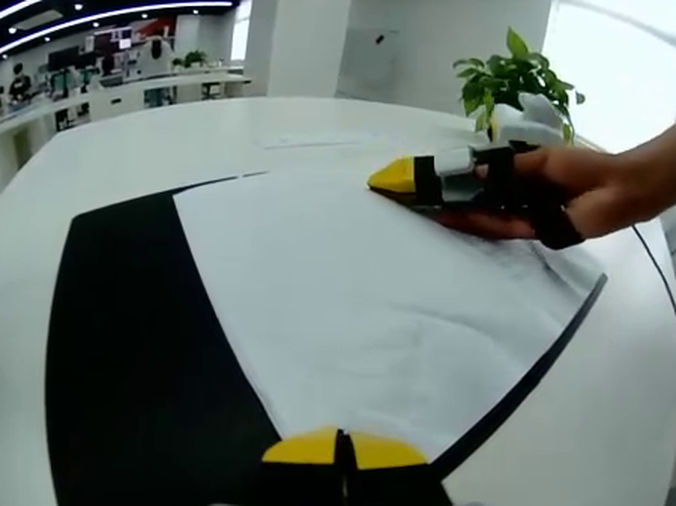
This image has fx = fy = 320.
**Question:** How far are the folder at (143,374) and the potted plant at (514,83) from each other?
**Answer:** 98.7 centimetres

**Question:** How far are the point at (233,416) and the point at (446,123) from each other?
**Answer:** 111.7 centimetres

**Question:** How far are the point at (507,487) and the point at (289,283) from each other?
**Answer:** 16.5 centimetres

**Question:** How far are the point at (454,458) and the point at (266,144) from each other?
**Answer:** 44.9 centimetres

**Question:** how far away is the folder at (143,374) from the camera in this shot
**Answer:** 12.4 centimetres

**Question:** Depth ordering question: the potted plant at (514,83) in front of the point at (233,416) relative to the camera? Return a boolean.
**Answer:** false

